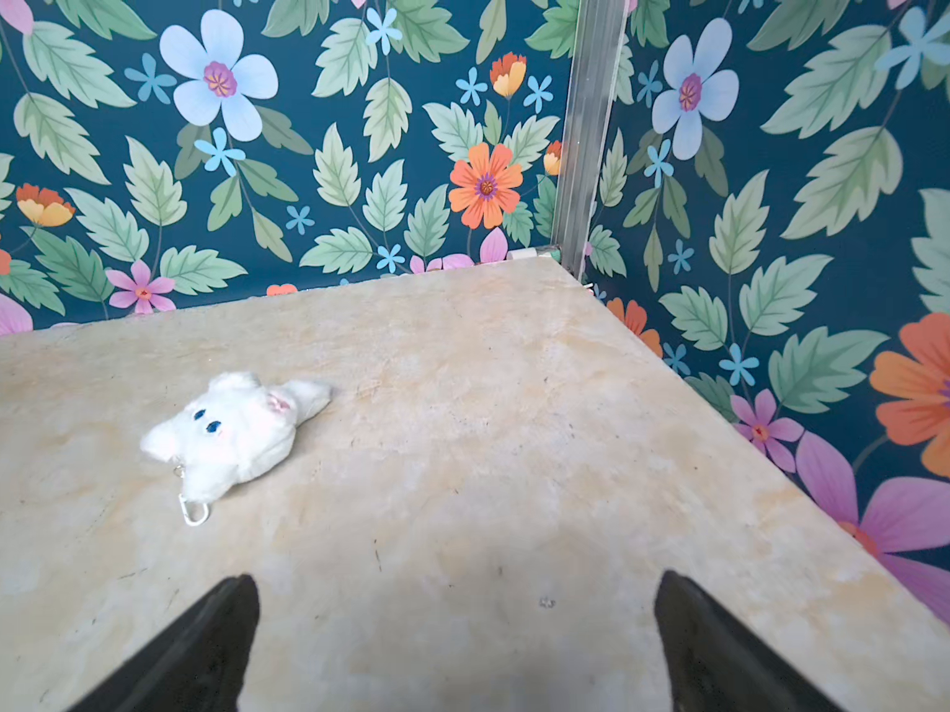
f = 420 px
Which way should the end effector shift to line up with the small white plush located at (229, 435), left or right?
Left
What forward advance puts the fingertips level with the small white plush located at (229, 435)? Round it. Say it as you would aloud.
Thirteen centimetres
